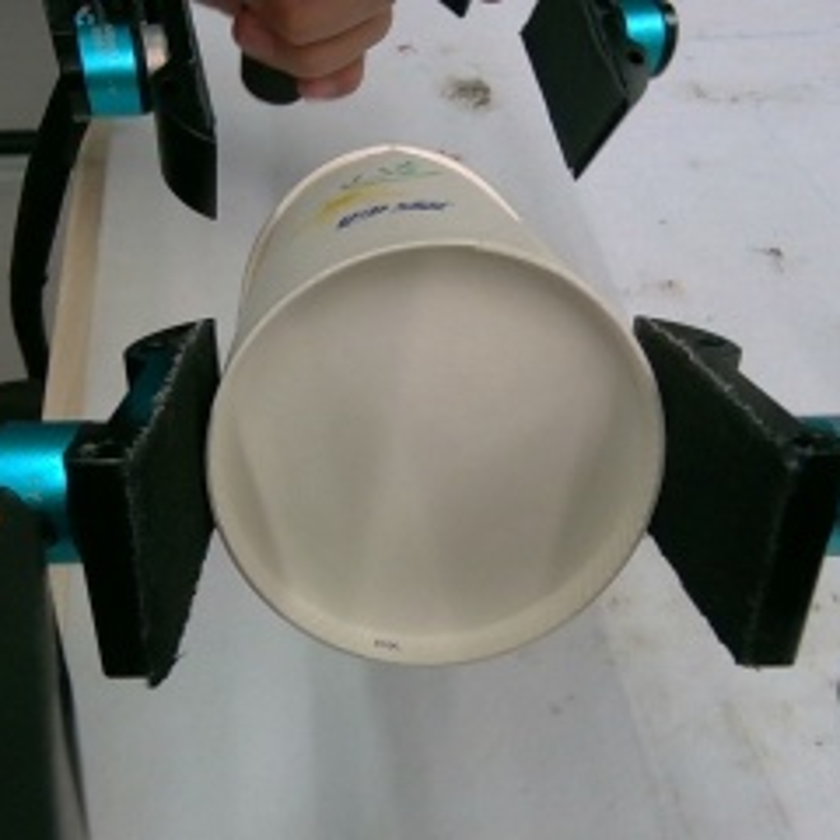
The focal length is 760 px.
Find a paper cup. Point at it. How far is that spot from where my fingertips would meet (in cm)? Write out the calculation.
Where the fingertips would meet: at (423, 463), depth ≈ 11.2 cm
Paper cup: at (439, 418), depth ≈ 8.5 cm
Forward = object depth − fingertip depth = 8.5 − 11.2 = -2.7 cm
Right of the fingertips ≈ 0.0 cm
Down from the fingertips ≈ -0.7 cm
Total distance = √(forward² + right² + down²) = √((-2.7)² + 0.0² + (-0.7)²) = 2.8 cm
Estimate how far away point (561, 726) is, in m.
0.184
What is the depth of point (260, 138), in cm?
33.4
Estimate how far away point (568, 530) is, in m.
0.089
